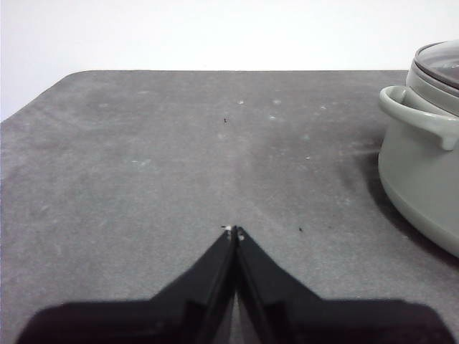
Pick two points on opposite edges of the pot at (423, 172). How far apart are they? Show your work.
Real size ≈ 16.6 cm
Edges: (418, 49), (418, 230)
Apparent size = 230 - 49 = 181 px
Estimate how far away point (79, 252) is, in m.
0.281
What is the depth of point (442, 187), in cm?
24.7
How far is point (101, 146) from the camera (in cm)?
43.7
